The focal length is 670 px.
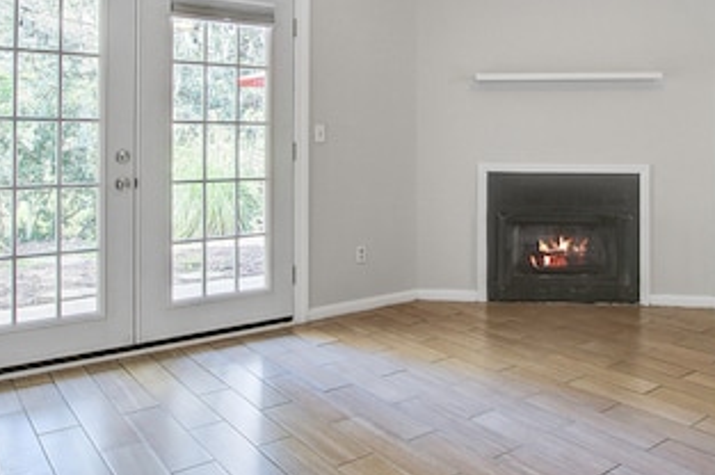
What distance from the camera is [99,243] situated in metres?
3.69

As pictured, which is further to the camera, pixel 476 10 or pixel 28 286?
pixel 476 10

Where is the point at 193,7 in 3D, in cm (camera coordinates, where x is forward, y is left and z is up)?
(375, 91, 129)

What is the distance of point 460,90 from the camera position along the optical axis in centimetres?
466

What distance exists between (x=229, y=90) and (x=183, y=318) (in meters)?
1.31

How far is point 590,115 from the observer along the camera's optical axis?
176 inches

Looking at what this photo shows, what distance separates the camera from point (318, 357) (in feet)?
12.2

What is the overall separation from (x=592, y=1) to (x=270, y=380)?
3.25 meters

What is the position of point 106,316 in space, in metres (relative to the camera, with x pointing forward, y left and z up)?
(3.77, 1.27, -0.38)

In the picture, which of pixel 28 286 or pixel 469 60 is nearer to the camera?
pixel 28 286

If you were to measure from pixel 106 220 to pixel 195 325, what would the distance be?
30.7 inches

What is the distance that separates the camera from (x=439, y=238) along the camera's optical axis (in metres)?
4.84

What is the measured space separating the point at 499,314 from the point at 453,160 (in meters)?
1.12

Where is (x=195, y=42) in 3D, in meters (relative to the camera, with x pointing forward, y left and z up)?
(3.81, 0.90, 1.11)

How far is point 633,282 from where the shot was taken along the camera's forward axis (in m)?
4.57

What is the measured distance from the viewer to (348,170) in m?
4.48

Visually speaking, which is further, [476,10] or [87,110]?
[476,10]

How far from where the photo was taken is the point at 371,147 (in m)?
4.56

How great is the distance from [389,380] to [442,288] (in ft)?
5.37

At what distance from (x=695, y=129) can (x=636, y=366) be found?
1937mm

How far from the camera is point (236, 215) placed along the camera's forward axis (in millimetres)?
4087
